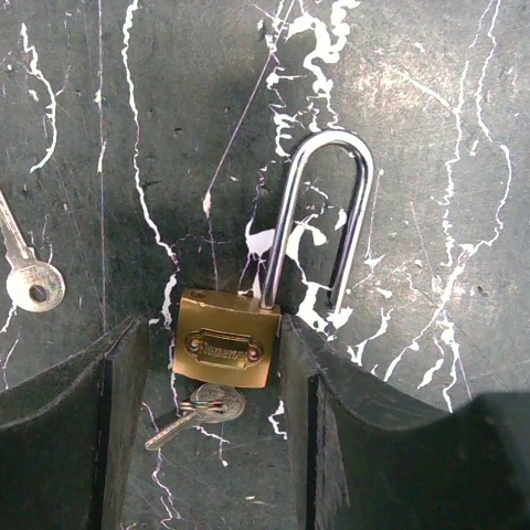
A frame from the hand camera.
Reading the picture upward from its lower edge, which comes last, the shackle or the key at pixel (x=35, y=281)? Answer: the shackle
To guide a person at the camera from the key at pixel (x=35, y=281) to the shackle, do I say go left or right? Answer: right
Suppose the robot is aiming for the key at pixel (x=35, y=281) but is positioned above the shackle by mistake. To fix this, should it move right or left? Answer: left
